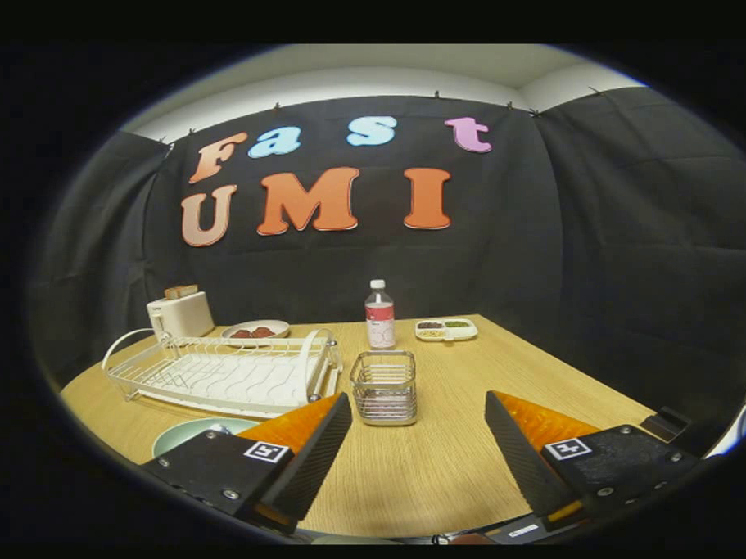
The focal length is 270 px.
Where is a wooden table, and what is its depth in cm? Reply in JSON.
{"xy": [411, 475], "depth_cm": 20.9}
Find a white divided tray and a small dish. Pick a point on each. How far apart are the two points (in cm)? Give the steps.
White divided tray: at (445, 329), depth ~ 67.0 cm
Small dish: at (255, 331), depth ~ 66.0 cm
Gap in the image plane ~ 51.9 cm
Depth gap = 67.0 - 66.0 = 1.0 cm
Straight-line distance = sqrt(gap in the image plane**2 + depth gap**2) = sqrt(51.9**2 + 1.0**2) = 51.9 cm
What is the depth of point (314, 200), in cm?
77.1
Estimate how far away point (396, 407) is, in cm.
29.9
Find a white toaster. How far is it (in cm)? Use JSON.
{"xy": [180, 314], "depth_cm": 52.1}
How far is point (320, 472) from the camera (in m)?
0.084
